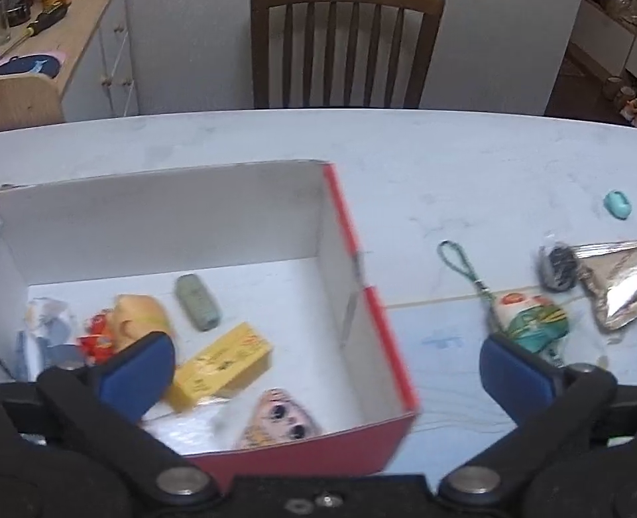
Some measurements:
Operator: Judging from the image, how far is the spot at pixel (403, 0) from the spot at pixel (22, 501)?
[1] 1.812 metres
[2] 0.739 metres
[3] 1.157 metres
[4] 2.837 metres
Robot: 3
Operator: From where the camera is, is the spot at pixel (271, 219) the more distant one compared to the spot at pixel (30, 351)?
[1] Yes
[2] No
Robot: 1
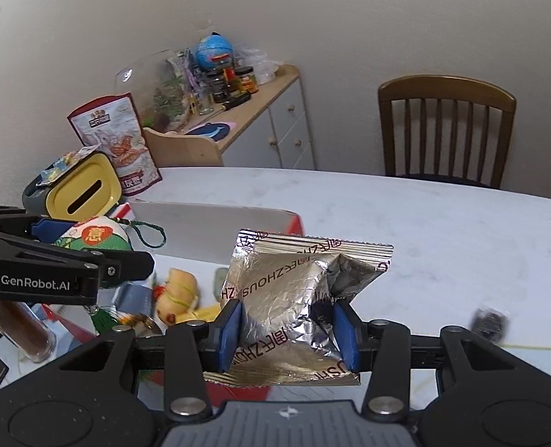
Operator: Judging from the image, how far is the spot at pixel (44, 2) from the spot at pixel (166, 298)?
[1] 0.196 metres
[2] 0.781 metres
[3] 0.493 metres
[4] 0.311 metres
Robot: 2
Operator: From where the camera is, is the spot at pixel (166, 298) the more distant one compared to the spot at pixel (416, 329)?
[1] No
[2] Yes
Robot: 2
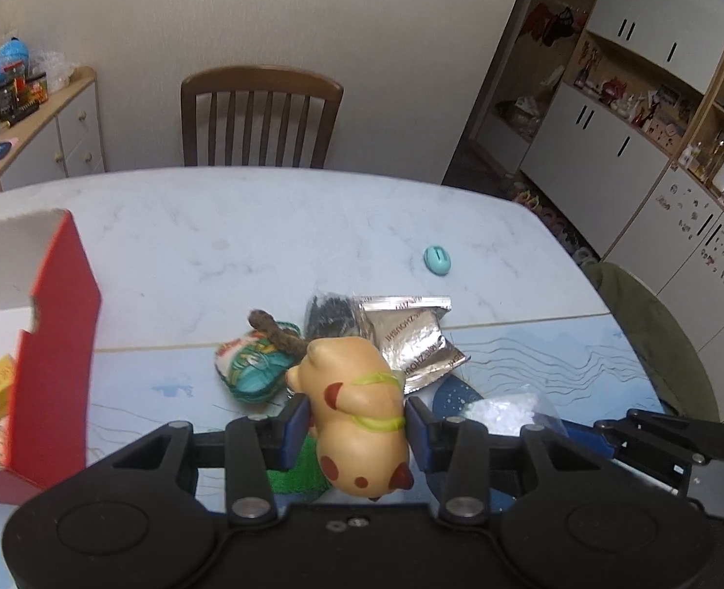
Operator: Judging from the image, how far is the spot at pixel (634, 335) from the spot at pixel (461, 459)?
[1] 1.264 metres
[2] 2.516 metres
[3] 0.635 metres
[4] 0.319 metres
Robot: 3
Operator: From where the camera is, is the spot at pixel (351, 22) the more distant one compared to the spot at pixel (634, 335)?
[1] No
[2] Yes
Robot: 2
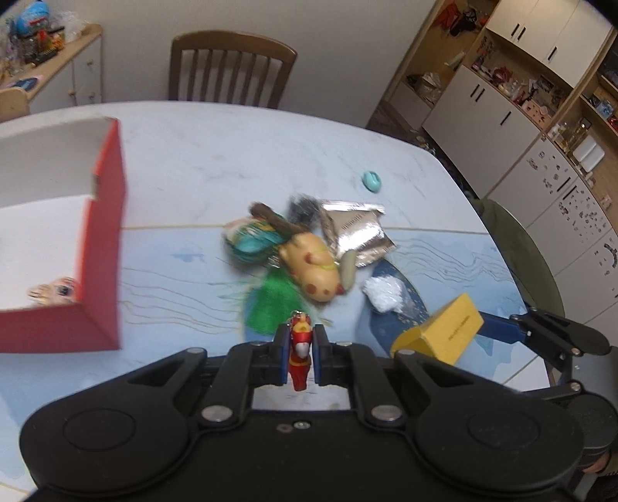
Operator: Judging from the image, how far is the spot at pixel (337, 173) from the spot at pixel (87, 162)?
[1] 0.622 metres
[2] 1.728 metres
[3] 0.373 metres
[4] 1.037 metres
Robot: 3
Operator: From where the camera is, is the spot at pixel (466, 138) the more distant one compared to the spot at pixel (382, 53)?
[1] Yes
[2] No
Robot: 1
